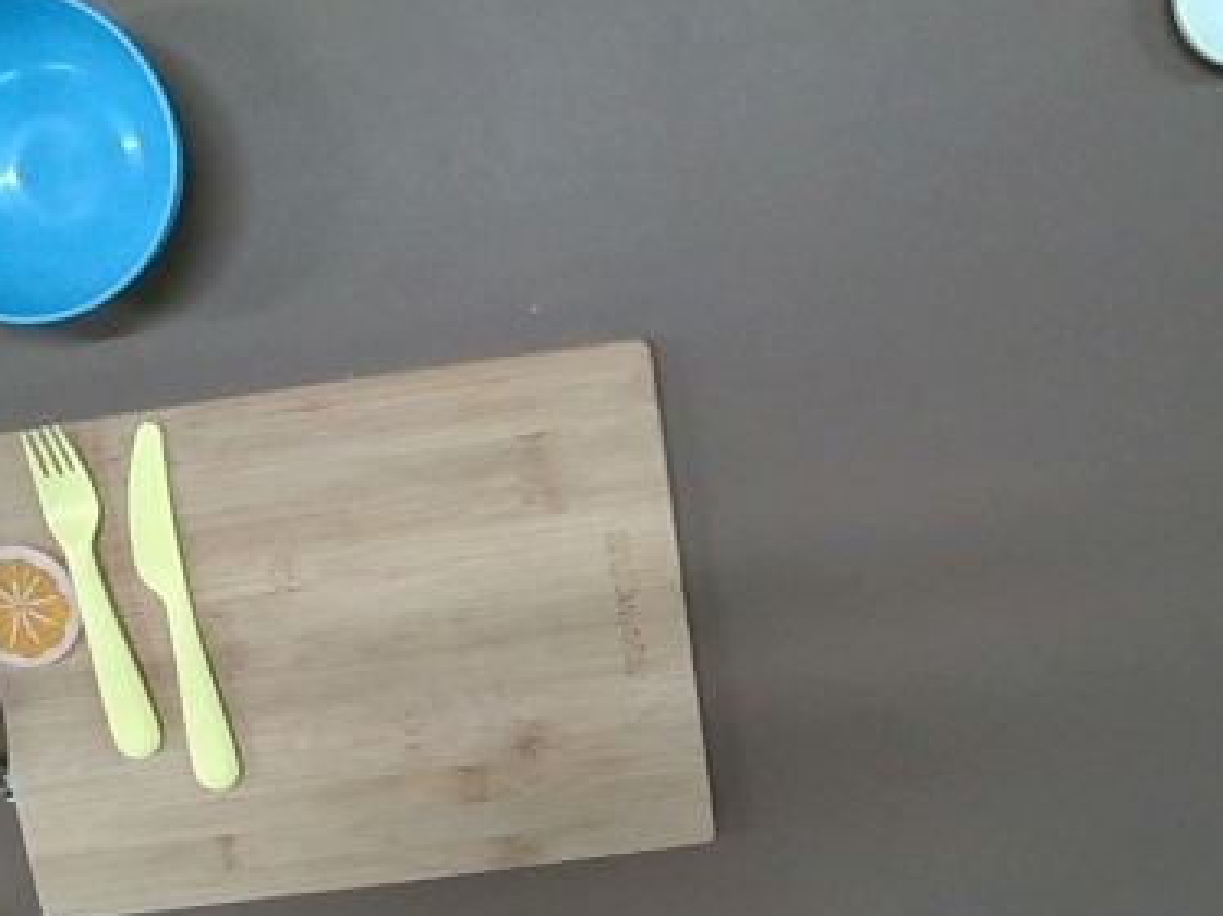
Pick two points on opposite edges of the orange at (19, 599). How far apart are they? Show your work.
Physical span ≈ 5.5 cm
Edges: (19, 547), (19, 665)
Apparent span = 665 - 547 = 118 px
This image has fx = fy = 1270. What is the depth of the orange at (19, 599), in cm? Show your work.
Depth = focal length * physical span / apparent span = 1270 * 5.5 / 118 = 59.2 cm
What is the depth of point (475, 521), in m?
0.575
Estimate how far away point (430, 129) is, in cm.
55.9
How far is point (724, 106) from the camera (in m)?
0.555
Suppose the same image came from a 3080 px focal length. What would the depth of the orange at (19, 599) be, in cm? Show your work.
Depth = focal length * physical span / apparent span = 3080 * 5.5 / 118 = 143.6 cm
